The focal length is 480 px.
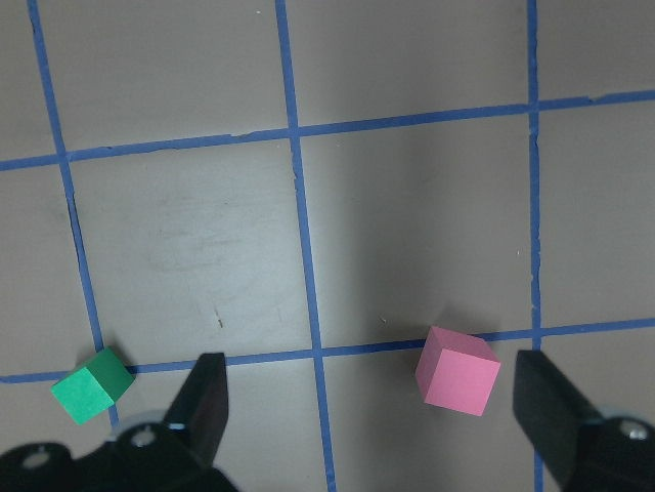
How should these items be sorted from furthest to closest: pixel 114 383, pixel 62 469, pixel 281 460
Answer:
1. pixel 281 460
2. pixel 114 383
3. pixel 62 469

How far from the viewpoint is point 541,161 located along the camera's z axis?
18.75 inches

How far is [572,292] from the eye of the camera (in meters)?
0.502

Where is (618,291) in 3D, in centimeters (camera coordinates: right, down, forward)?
(29.8, 5.0, 50.2)

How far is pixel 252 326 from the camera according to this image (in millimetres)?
513

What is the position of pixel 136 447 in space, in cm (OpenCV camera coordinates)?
(-4.0, 4.0, 9.5)

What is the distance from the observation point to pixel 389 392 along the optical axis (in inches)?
20.70

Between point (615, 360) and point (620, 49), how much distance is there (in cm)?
31.9

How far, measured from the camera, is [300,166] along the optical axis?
0.479 meters

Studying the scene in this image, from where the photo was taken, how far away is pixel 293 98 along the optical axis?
0.466 metres

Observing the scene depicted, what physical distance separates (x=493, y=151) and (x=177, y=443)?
1.447 feet

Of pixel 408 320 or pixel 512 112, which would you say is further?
pixel 408 320

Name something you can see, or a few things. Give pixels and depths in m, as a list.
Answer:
- pink cube [457,370]: 0.456 m
- green cube [93,384]: 0.473 m

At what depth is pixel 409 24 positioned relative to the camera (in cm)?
45.2

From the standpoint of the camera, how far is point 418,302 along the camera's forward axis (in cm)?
50.5

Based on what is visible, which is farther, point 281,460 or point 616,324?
point 281,460

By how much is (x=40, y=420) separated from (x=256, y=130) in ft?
1.336

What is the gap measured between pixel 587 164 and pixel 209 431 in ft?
1.543
